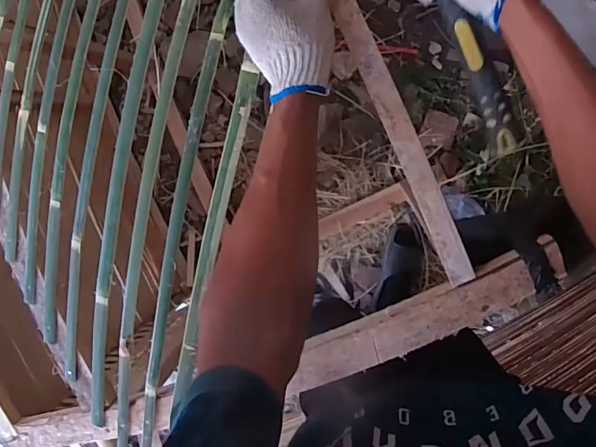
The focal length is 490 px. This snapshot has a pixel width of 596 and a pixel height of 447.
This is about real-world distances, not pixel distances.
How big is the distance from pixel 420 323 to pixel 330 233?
2.566ft

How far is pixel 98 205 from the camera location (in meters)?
1.308

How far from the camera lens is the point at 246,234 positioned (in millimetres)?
366

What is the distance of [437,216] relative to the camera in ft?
1.549

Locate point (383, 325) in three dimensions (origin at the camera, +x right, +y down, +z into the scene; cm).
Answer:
(8.9, 11.1, 50.5)

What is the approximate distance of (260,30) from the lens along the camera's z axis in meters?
0.396

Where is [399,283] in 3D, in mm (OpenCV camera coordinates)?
(274, 169, 1307)

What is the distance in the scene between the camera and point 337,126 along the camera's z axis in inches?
48.18

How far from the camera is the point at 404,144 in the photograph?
0.459 m

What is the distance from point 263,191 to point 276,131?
0.187 ft

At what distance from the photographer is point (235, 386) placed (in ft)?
0.926

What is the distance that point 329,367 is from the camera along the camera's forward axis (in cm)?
52.0

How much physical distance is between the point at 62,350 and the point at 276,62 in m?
0.456

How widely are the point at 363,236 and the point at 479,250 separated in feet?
2.341

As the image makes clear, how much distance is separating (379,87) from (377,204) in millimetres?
825

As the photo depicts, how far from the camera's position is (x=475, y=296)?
1.594 ft

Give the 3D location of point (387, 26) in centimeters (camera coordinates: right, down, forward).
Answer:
(23.2, -51.1, 117.6)
